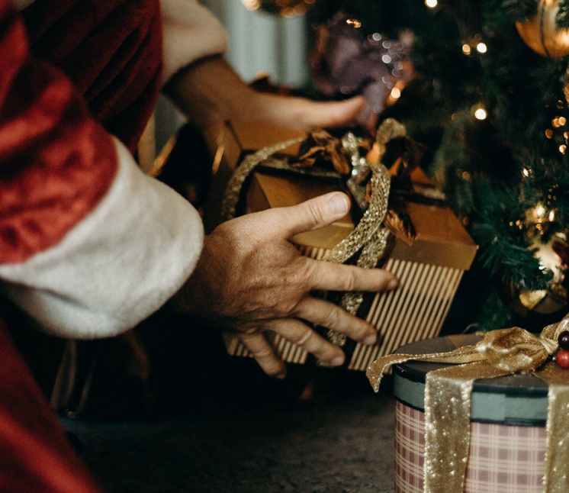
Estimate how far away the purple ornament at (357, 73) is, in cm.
107.9
